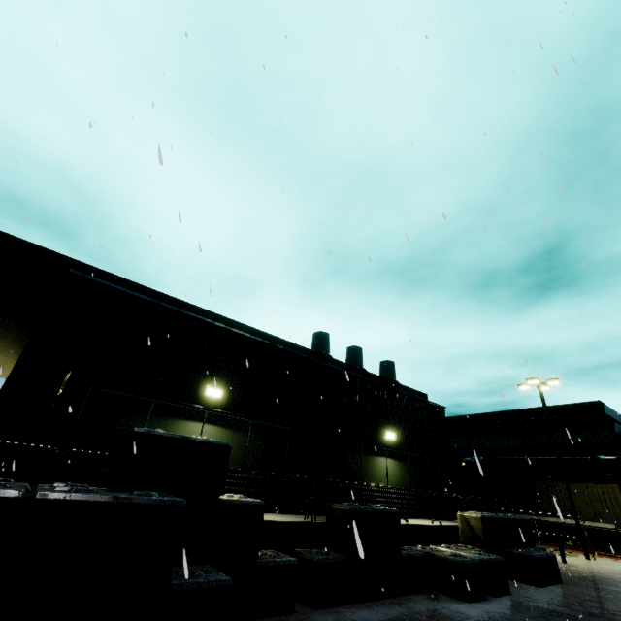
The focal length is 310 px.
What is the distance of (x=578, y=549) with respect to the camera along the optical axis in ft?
67.1

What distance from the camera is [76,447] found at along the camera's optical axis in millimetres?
7090

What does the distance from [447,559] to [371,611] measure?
3.15 meters

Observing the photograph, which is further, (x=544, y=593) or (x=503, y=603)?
(x=544, y=593)

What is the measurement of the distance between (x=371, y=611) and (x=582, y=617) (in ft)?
17.9

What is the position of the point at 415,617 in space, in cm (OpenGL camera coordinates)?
(219, -639, -646)

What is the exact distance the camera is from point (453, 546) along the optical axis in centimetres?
1005

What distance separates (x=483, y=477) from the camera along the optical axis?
1266 inches

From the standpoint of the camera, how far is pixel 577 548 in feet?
67.4

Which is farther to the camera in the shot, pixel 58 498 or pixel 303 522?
pixel 303 522

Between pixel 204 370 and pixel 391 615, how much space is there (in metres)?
7.30

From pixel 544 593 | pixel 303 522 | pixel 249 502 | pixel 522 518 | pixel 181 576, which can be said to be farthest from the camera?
pixel 522 518

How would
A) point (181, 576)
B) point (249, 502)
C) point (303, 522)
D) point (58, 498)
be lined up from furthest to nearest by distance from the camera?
point (303, 522) → point (249, 502) → point (181, 576) → point (58, 498)

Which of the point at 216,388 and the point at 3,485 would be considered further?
the point at 216,388

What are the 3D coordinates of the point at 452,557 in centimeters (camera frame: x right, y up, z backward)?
(387, -673, -846)

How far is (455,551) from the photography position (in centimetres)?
959

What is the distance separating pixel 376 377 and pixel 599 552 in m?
17.2

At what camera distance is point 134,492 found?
477 cm

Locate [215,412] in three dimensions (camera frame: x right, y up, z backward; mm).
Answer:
(-2828, -3060, -9281)

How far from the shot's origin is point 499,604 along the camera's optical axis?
7.81 m

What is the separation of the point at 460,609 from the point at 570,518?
2370cm

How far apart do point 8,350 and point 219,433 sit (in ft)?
34.7

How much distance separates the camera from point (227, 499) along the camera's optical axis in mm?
6113
